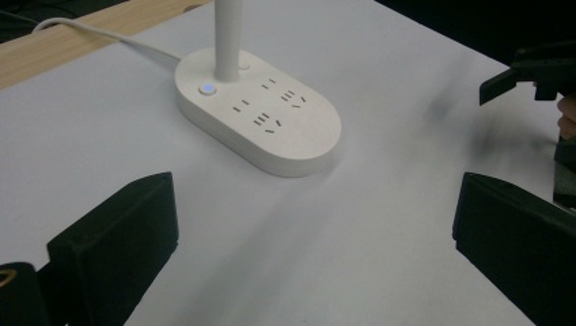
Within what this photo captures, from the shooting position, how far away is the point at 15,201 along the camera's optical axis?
0.728 ft

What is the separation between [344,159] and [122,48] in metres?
0.28

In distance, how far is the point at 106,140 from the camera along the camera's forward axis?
0.871ft

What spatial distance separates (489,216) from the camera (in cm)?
7.6

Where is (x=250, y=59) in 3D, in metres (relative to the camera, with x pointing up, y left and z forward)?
(0.113, 0.041, 0.319)

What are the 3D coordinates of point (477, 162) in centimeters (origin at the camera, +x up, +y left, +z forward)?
(0.1, -21.8, 33.8)

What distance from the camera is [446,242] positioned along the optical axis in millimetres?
270

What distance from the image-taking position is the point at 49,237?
21.3 centimetres

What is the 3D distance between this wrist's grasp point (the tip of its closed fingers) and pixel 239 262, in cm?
14.1

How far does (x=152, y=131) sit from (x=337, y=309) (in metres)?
0.23

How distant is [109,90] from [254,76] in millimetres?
149

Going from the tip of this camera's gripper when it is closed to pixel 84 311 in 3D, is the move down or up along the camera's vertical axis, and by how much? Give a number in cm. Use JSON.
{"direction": "down", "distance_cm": 2.1}

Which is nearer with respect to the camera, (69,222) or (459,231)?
(459,231)

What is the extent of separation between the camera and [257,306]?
212 mm

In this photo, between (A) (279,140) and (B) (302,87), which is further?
(B) (302,87)

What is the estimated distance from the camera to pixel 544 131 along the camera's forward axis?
393 millimetres

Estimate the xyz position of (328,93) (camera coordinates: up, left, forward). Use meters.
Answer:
(0.085, -0.048, 0.357)

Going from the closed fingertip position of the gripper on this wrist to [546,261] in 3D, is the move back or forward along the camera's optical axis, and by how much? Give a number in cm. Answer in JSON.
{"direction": "back", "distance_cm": 4.9}

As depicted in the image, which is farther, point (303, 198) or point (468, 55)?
point (468, 55)

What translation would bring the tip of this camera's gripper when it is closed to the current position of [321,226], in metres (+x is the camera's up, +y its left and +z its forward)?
(-0.047, -0.019, 0.143)

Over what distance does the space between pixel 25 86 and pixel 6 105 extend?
0.088 ft

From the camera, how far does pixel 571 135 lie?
31.9 cm

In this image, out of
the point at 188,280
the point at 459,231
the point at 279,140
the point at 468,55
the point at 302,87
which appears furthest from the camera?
the point at 468,55

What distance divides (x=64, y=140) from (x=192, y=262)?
0.16m

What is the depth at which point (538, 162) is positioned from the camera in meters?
0.36

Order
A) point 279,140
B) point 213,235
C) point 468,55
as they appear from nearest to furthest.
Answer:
point 213,235 → point 279,140 → point 468,55

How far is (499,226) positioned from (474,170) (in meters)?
0.30
